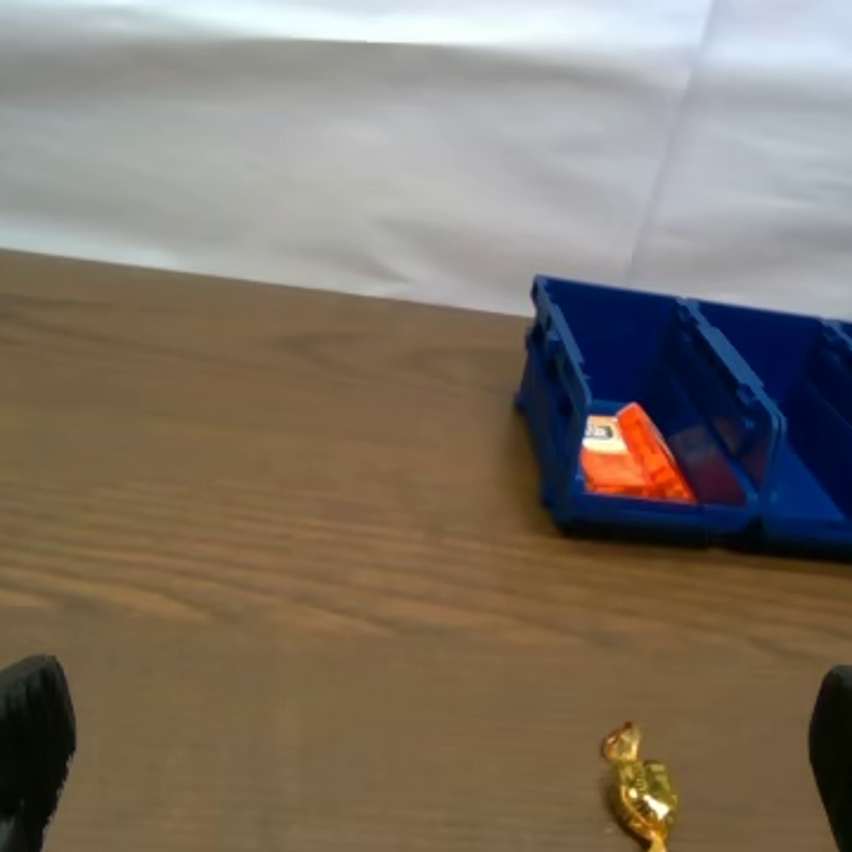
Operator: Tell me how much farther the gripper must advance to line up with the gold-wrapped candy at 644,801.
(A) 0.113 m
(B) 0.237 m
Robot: (A)
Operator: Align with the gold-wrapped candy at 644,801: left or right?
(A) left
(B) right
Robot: (B)
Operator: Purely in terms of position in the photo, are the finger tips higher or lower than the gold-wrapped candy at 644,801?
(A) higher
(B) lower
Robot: (A)
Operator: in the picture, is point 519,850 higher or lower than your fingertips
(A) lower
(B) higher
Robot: (A)
